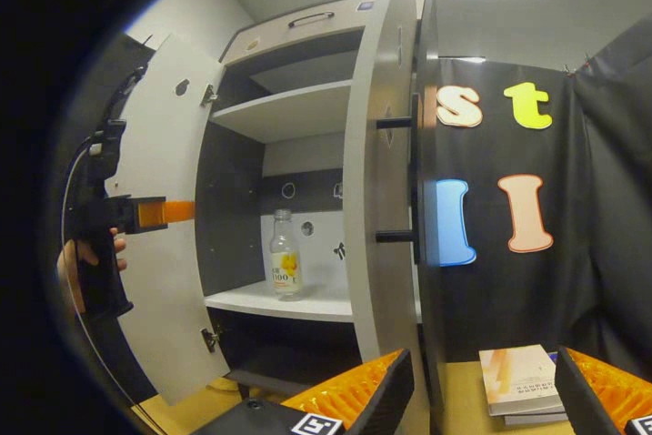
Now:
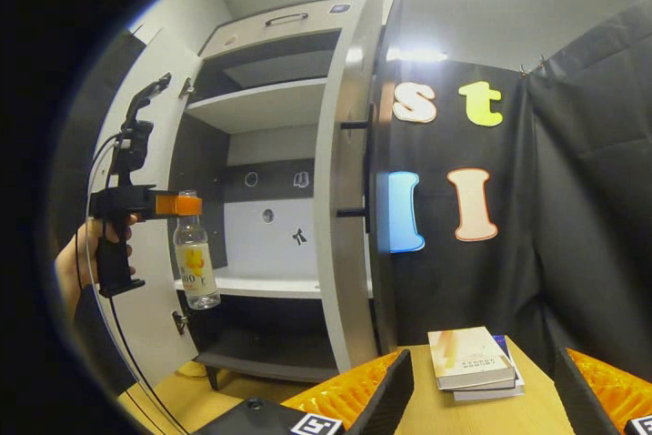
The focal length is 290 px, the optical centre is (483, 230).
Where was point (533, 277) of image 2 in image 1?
[590, 289]
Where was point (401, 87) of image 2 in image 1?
[443, 91]
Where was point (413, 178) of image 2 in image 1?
[462, 186]
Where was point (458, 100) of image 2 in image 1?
[504, 102]
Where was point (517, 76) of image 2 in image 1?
[563, 76]
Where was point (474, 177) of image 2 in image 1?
[526, 183]
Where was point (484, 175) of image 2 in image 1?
[536, 181]
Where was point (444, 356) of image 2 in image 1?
[497, 379]
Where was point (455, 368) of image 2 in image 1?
[509, 393]
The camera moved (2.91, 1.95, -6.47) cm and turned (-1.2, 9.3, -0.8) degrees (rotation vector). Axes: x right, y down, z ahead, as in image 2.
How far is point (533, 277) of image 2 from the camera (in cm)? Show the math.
In image 1: (590, 289)
Lens distortion: too large to triangulate
Estimated depth: about 118.0 cm
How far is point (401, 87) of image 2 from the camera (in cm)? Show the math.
In image 1: (443, 91)
Lens distortion: too large to triangulate
Estimated depth: about 106.3 cm
